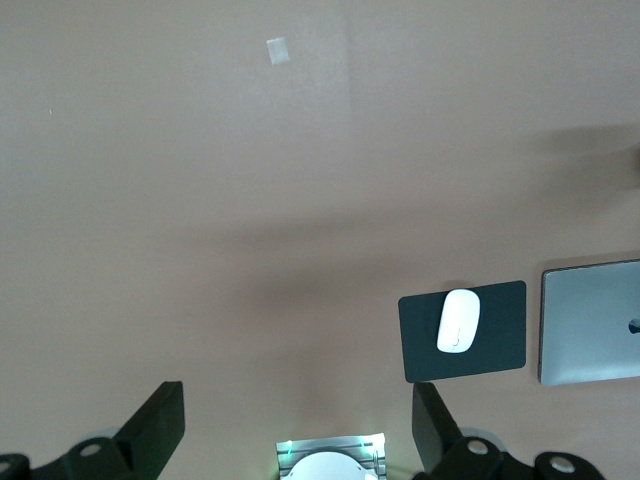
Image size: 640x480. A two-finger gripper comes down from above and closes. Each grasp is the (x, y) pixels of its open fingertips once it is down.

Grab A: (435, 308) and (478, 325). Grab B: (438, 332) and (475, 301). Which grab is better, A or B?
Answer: A

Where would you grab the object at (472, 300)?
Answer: [[433, 316], [479, 321]]

